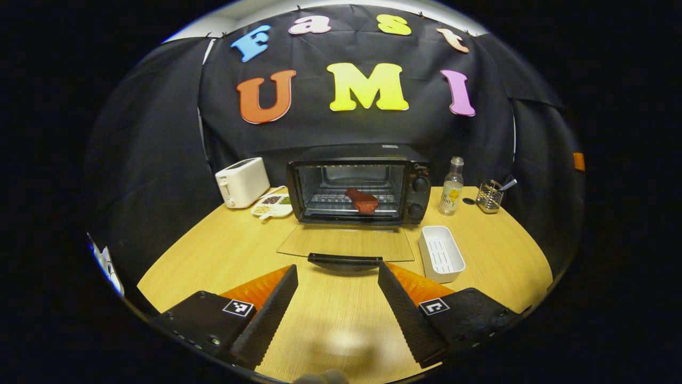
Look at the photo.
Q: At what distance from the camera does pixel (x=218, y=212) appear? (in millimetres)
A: 526 mm
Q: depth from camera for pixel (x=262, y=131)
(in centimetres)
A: 65.0 cm
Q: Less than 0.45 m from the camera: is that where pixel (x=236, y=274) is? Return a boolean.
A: true
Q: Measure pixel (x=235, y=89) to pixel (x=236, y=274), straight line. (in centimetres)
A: 86.0 cm
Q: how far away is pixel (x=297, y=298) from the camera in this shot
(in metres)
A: 0.234 m
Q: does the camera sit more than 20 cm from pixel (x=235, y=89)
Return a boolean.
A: true
